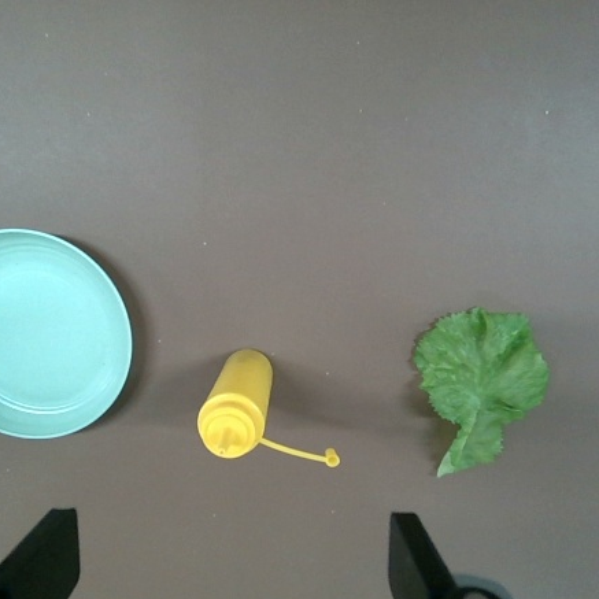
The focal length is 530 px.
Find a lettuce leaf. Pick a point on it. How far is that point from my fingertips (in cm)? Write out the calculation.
Where the fingertips would meet: at (238, 524), depth ≈ 16.4 cm
Lettuce leaf: at (479, 359), depth ≈ 48.7 cm
Forward = object depth - fingertip depth = 48.7 - 16.4 = 32.3 cm
Right of the fingertips ≈ 20.0 cm
Down from the fingertips ≈ -3.3 cm
Straight-line distance = √(forward² + right² + down²) = √(32.3² + 20.0² + (-3.3)²) = 38.1 cm
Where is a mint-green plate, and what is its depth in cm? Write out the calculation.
Position in the image: (25, 322)
Edge pixels: (25, 229), (25, 437)
Size in the image = 437 - 229 = 208 px
Physical size ≈ 19.7 cm
Depth = focal length × physical size / size in the image = 530 × 19.7 / 208 = 50.2 cm
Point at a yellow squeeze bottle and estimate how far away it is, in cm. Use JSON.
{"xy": [232, 421], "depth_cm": 36.1}
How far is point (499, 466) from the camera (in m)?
0.522
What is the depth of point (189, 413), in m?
0.521
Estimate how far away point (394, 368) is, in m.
0.504
